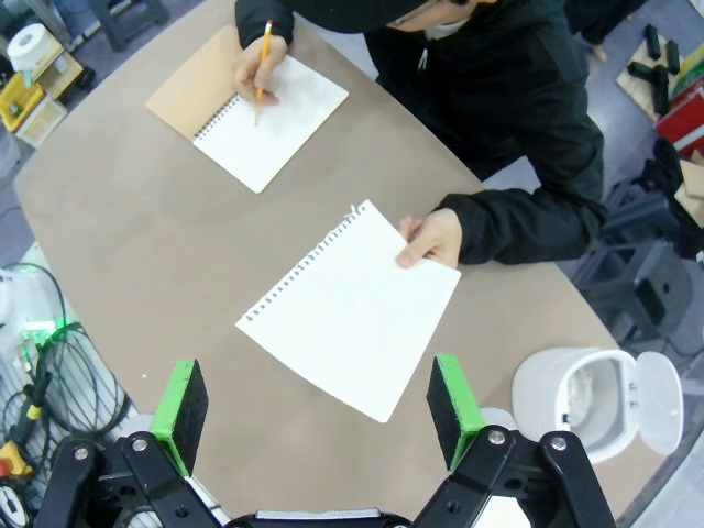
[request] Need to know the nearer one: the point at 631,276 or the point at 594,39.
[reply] the point at 631,276
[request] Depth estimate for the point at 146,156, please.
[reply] approximately 22.0 inches
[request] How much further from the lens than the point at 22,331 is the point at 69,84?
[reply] approximately 32.6 inches
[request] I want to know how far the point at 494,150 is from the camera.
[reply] approximately 26.8 inches
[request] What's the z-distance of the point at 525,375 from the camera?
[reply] approximately 19.1 inches
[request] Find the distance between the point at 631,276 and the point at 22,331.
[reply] approximately 61.8 inches
